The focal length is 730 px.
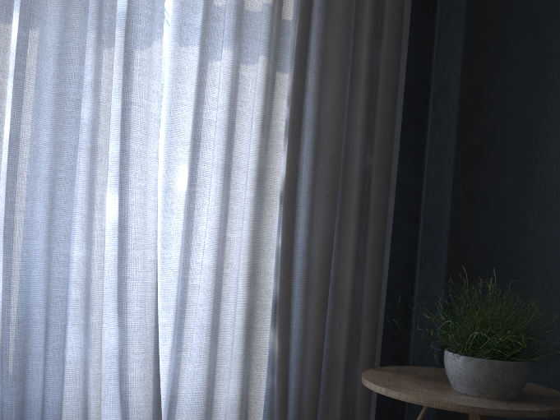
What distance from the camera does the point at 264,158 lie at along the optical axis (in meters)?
2.57

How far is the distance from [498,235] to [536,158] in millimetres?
310

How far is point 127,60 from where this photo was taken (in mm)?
2350

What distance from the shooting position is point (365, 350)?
107 inches

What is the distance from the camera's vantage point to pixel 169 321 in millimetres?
2457

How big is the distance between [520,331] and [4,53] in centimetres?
171

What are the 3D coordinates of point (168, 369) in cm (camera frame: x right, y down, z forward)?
(-38, 54, 246)

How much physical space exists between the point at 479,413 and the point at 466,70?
1508 millimetres

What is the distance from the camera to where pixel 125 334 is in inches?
91.2

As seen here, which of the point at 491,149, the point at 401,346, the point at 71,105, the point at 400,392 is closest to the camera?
the point at 400,392

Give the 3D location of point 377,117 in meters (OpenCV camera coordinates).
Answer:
(0.37, -0.34, 2.75)

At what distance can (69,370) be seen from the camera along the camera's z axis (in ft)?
7.50

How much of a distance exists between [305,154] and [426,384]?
3.08ft

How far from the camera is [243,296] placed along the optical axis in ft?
8.43

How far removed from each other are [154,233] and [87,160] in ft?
1.06

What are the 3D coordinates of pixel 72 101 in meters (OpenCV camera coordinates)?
(-0.65, -0.34, 2.28)

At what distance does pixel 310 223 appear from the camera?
2.68 meters

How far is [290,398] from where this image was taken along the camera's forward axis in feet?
8.54

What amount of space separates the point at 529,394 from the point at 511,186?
0.80 m

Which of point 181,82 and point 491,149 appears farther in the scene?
point 491,149

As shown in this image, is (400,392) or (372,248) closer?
(400,392)

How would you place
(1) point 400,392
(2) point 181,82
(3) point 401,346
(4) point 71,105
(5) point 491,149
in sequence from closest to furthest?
(1) point 400,392, (4) point 71,105, (2) point 181,82, (5) point 491,149, (3) point 401,346

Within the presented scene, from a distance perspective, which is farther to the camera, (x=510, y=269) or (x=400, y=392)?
(x=510, y=269)
